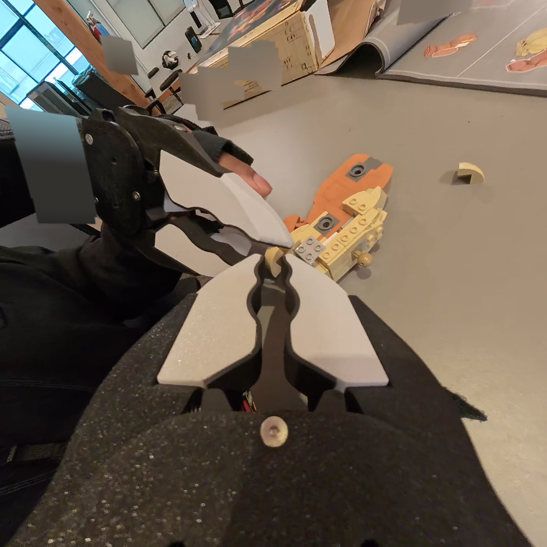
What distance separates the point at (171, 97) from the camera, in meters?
about 2.402 meters
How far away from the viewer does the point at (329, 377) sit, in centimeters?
about 6.5 centimeters
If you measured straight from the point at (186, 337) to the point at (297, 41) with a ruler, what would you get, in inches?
about 18.5 inches
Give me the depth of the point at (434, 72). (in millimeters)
about 239 millimeters
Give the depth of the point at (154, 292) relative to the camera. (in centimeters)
about 33.0 centimeters
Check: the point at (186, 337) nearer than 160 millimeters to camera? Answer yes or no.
yes
